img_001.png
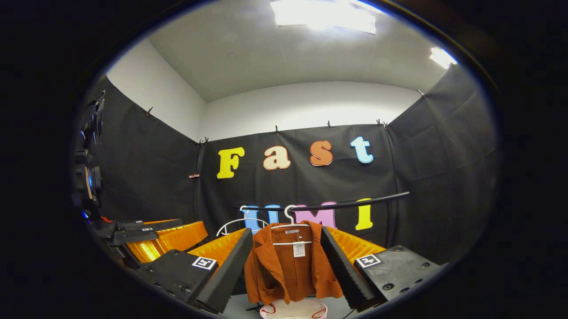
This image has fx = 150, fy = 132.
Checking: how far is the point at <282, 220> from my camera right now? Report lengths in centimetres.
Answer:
around 101.8 cm
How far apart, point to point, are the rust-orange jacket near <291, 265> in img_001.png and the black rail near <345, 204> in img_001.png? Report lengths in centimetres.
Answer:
around 39.3 cm
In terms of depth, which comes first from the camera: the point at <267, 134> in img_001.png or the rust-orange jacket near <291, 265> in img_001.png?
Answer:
the rust-orange jacket near <291, 265> in img_001.png
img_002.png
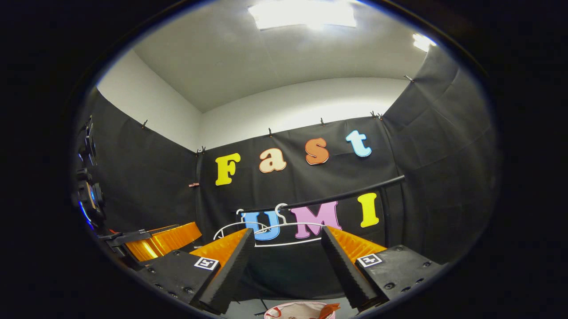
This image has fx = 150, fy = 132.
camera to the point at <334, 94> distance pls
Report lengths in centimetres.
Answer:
around 173.3 cm
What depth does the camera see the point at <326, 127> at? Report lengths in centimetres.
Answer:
around 122.0 cm
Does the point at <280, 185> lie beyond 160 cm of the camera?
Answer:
no
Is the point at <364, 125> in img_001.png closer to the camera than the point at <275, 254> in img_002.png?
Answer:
no
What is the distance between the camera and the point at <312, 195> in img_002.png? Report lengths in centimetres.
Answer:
around 101.3 cm
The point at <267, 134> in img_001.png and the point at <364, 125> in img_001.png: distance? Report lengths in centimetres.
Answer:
around 97.6 cm
